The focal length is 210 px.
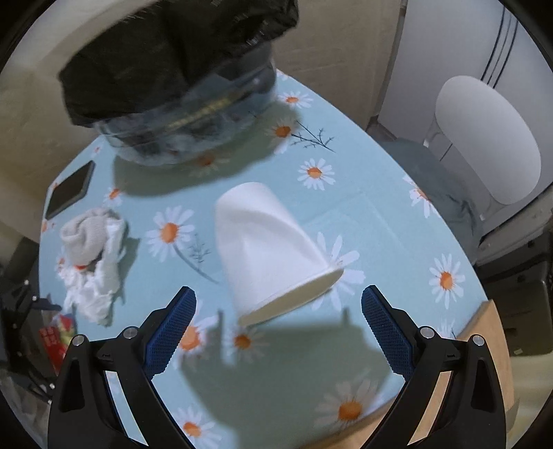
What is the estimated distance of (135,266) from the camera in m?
0.192

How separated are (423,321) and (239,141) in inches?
11.10

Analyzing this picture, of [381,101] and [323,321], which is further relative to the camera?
[381,101]

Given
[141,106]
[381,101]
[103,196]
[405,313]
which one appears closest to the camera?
[405,313]

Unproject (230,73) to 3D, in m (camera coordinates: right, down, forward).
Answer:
(-0.036, -0.125, 0.134)

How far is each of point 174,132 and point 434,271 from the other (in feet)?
0.915

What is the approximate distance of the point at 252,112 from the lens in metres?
0.195

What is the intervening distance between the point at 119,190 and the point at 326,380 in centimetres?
33.1

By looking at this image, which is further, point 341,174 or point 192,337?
point 341,174

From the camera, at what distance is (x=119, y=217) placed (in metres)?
0.219

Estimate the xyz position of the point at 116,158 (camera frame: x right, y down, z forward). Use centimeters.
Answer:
(-26.4, -11.9, 26.7)

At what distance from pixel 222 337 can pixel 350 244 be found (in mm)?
140

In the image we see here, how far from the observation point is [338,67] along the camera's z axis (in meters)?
0.519

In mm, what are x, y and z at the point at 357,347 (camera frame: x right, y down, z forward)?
(68, 99, 149)

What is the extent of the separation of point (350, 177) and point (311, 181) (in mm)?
43

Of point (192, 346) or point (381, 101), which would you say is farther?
point (381, 101)

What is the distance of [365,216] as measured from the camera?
0.194 meters

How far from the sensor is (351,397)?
0.429 ft

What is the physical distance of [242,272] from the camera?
137 millimetres

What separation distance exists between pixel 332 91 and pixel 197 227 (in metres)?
0.681

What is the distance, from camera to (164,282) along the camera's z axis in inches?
7.22

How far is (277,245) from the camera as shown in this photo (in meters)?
0.128

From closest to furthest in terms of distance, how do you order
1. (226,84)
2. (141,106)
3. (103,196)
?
(141,106) → (226,84) → (103,196)
